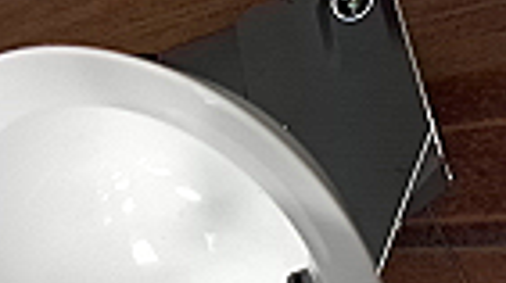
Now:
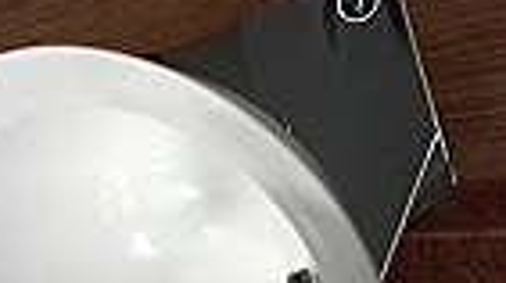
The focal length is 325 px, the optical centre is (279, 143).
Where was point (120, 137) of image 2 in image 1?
moved
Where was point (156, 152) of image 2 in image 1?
moved
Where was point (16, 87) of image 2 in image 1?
moved
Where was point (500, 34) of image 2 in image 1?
out of view
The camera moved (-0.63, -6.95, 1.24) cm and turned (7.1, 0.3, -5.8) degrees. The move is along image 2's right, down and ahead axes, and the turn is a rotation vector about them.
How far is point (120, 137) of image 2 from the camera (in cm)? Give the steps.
In image 1: it moved, so can't triangulate
Depth ≈ 14.5 cm
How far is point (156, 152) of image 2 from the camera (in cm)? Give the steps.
In image 1: it moved, so can't triangulate
Depth ≈ 14.7 cm
